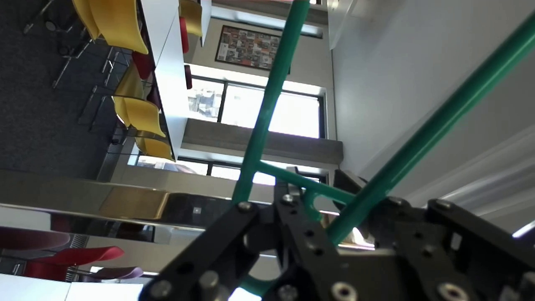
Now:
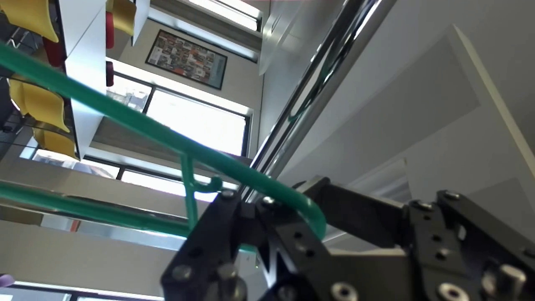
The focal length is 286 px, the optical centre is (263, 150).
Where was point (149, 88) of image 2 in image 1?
[221, 85]
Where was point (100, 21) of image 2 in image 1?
[176, 28]
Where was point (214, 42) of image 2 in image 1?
[276, 26]
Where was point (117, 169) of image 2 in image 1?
[205, 165]
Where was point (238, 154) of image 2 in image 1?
[316, 136]
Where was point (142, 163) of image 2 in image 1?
[227, 157]
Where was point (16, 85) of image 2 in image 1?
[119, 100]
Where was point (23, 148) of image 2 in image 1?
[129, 156]
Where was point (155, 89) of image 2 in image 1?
[227, 84]
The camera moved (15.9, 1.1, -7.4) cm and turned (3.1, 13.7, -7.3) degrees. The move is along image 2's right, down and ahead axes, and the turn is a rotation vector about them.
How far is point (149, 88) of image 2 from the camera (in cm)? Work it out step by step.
In image 1: (221, 85)
Lens distortion: small
Without the rotation = (221, 85) rotated by (-3.1, -13.7, 7.3) degrees = (157, 88)
Parallax in x = 157 - 149 = 8 px, too small to triangulate
Estimated depth ≈ 449.5 cm
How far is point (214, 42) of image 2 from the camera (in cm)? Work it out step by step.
In image 1: (276, 26)
Lens distortion: small
Without the rotation = (276, 26) rotated by (-3.1, -13.7, 7.3) degrees = (222, 41)
Parallax in x = 222 - 214 = 8 px, too small to triangulate
Estimated depth ≈ 528.7 cm
